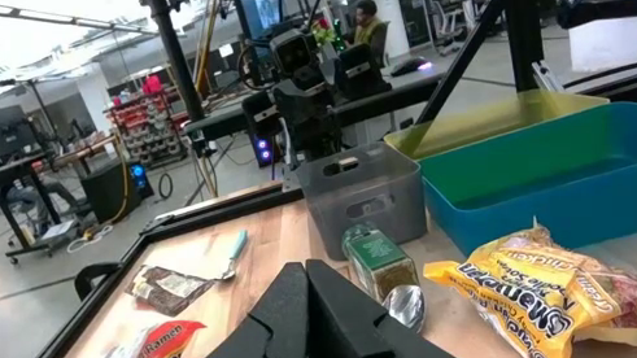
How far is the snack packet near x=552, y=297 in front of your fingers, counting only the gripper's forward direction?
About 135 mm along the axis.
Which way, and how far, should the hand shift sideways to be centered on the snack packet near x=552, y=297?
Best guess: 175 mm right.
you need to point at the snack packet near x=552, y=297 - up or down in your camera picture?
Go down.
